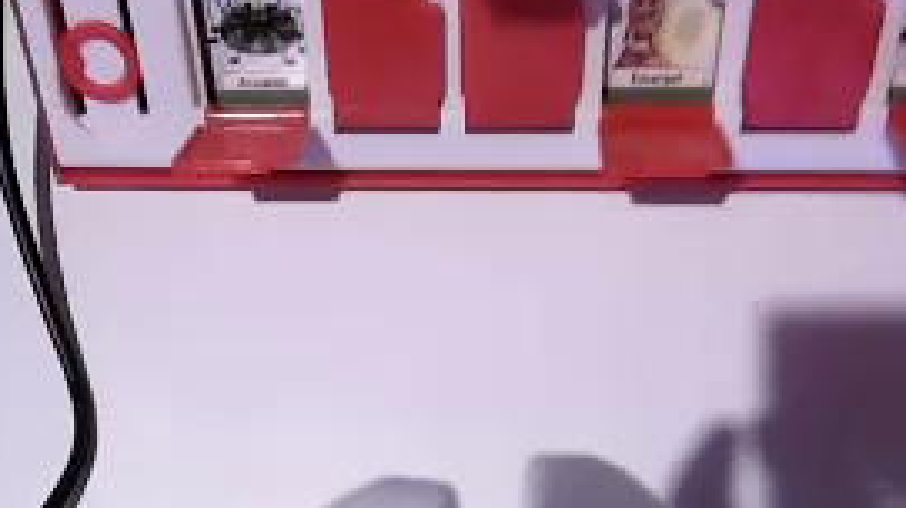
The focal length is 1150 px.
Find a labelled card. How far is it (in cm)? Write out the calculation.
Pixel: (663, 25)
Opposite edges: (610, 40), (720, 40)
Size in the image = 720 - 610 = 110 px
Actual size ≈ 2.4 cm
Distance from the camera = focal length · actual size / size in the image = 1150 · 2.4 / 110 = 25.1 cm
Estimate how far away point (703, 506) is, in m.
0.273
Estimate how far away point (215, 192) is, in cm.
29.5
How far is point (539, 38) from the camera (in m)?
0.258
